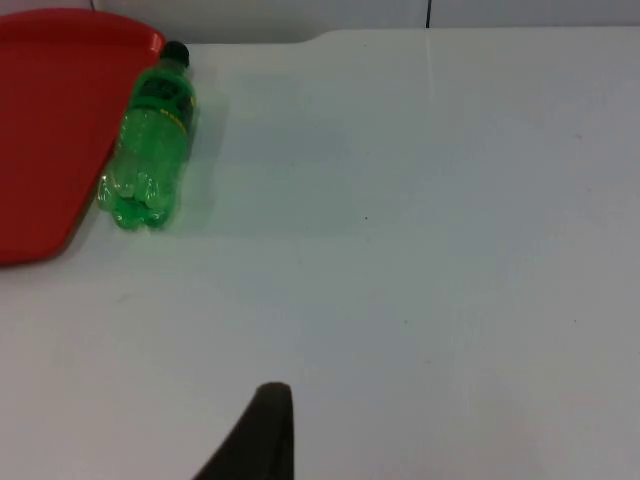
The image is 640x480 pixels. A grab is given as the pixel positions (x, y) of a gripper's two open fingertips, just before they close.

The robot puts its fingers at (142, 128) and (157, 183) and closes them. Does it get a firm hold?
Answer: No

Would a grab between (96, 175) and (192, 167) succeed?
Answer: Yes

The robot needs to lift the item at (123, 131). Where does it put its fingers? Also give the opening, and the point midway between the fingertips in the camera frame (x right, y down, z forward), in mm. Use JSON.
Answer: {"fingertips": [[107, 145], [200, 143]], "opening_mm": 85, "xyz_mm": [-151, -104, 562]}

